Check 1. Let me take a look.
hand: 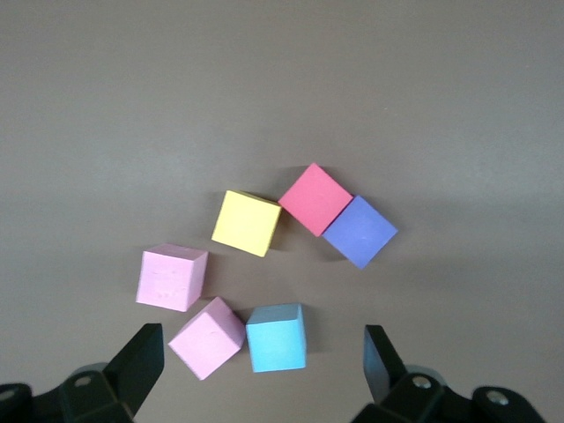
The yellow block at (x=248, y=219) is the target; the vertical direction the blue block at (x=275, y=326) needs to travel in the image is up.
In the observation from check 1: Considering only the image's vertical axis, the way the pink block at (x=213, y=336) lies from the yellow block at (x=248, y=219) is down.
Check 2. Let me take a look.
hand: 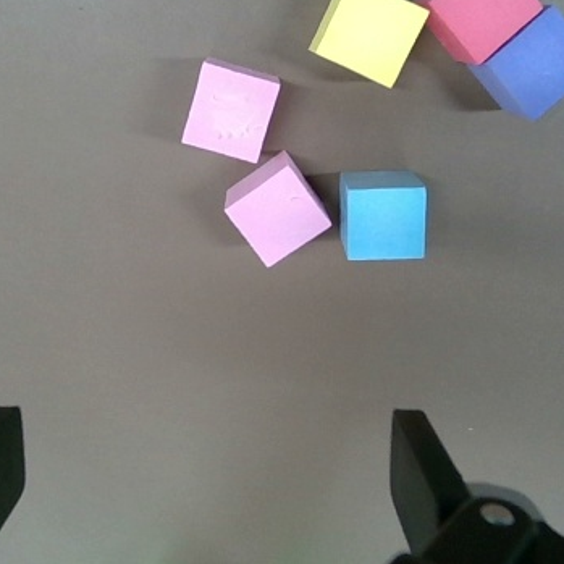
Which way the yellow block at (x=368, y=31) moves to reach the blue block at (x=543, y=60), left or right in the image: right.
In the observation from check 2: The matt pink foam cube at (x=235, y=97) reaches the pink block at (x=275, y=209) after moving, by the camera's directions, 3.1 centimeters right, 8.3 centimeters down and 2.5 centimeters forward.
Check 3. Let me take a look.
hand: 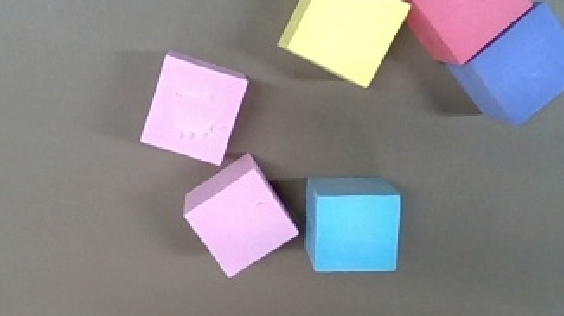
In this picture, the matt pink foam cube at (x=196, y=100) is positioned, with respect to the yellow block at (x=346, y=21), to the left.
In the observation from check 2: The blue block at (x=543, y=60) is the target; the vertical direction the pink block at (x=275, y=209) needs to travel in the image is up.
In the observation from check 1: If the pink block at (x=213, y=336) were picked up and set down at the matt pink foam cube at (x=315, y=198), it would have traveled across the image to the right.
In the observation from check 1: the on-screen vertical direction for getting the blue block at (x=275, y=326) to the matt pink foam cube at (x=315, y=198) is up
